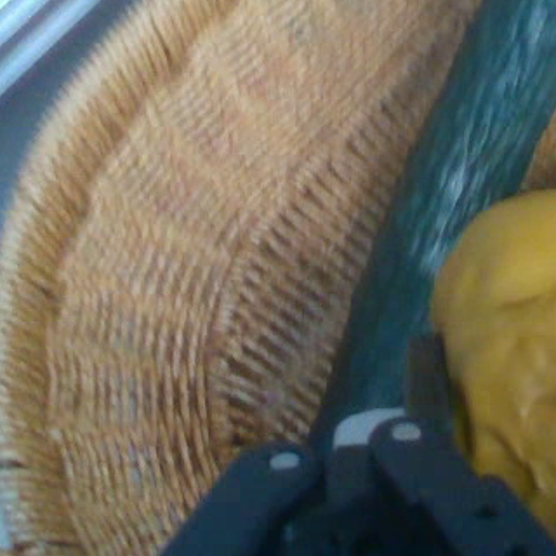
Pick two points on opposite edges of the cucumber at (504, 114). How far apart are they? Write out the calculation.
True size ≈ 3.1 cm
Endpoints: (445, 85), (541, 133)
Size in pixels = √((541 − 445)² + (133 − 85)²) = 107 px
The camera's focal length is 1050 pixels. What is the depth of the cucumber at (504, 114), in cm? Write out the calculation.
Distance from the camera = focal length × true size / size in pixels = 1050 × 3.1 / 107 = 30.4 cm
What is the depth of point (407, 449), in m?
0.12
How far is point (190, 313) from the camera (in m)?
0.33
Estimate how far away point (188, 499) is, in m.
0.32
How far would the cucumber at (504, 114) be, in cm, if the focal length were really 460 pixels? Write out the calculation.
Distance from the camera = focal length × true size / size in pixels = 460 × 3.1 / 107 = 13.3 cm
